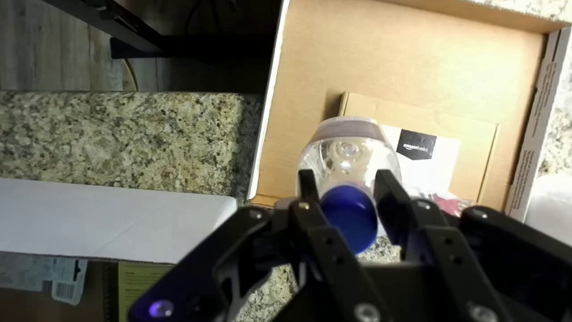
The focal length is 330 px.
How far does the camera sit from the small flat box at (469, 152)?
It's 0.490 m away.
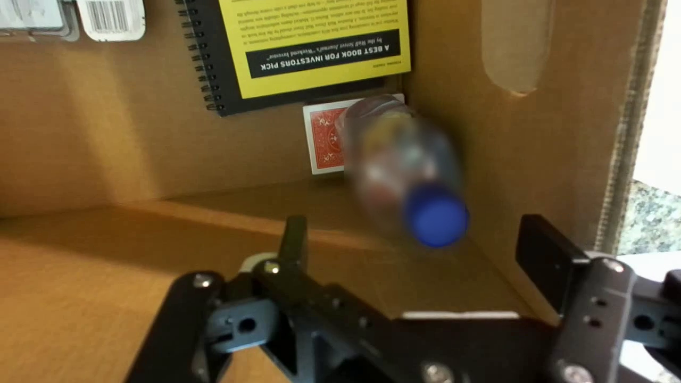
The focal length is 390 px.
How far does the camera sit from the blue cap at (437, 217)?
It's 0.190 m away.
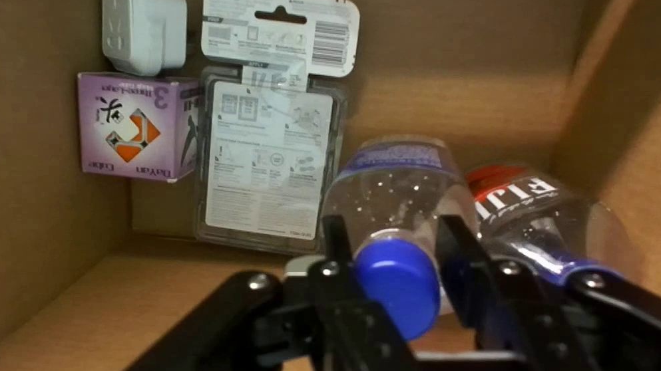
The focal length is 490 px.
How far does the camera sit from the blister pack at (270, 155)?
It's 0.333 m away.
